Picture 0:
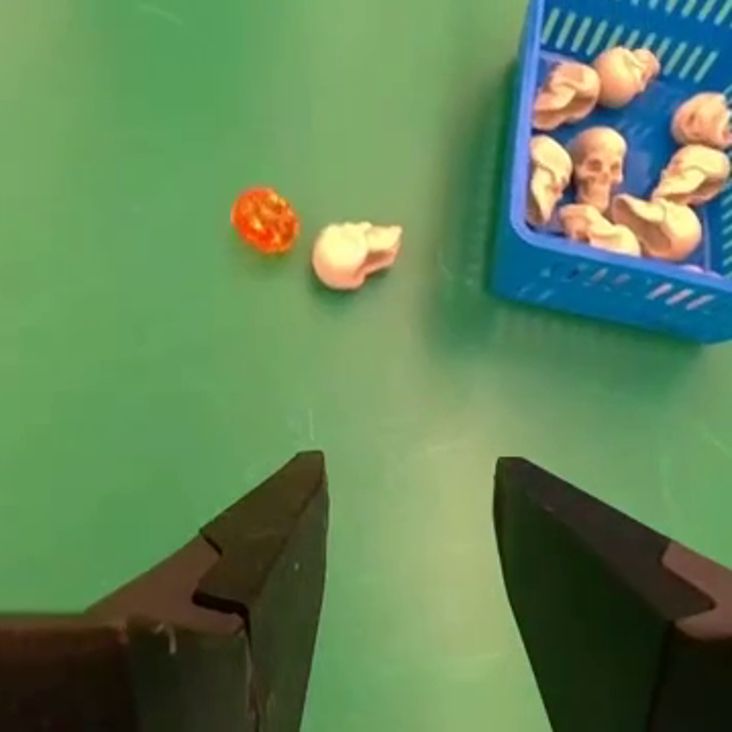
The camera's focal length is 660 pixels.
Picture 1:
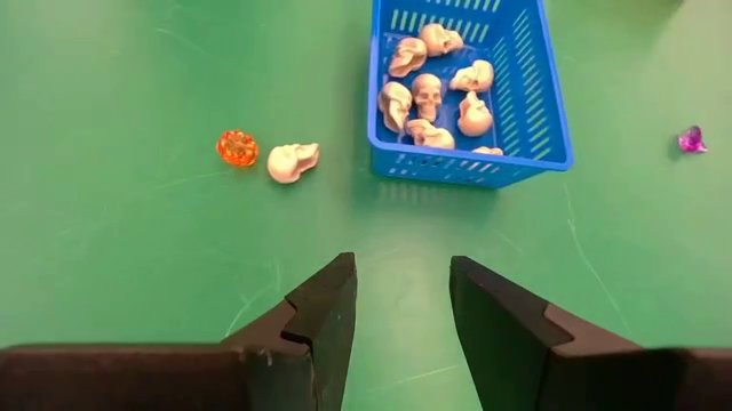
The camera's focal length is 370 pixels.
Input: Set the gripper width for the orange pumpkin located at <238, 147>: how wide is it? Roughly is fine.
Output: 1 inch
